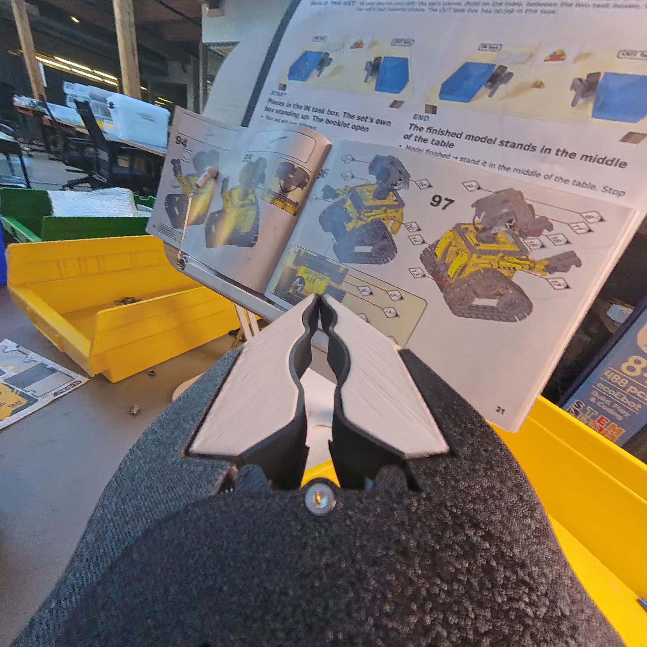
i need the depth for the white stand seen at 245,297

20.7 cm

What's the range from the camera to the spot at 541,270?

14.2 cm

Where along the depth axis is the spot at 49,382, counting from the camera?

29.5 cm

How far does the white stand seen at 245,297 sit from the spot at 259,327?

26.4 cm

Between the spot at 305,26 and the larger printed sheet seen at 455,105, which is further from where the shot was taken?

the spot at 305,26

The open instruction booklet seen at 350,245 is how far from the camera?

17.9 cm

i need the depth for the spot at 390,435

6.7 cm

Estimate the distance between the camera and the spot at 193,11.

470.3 cm

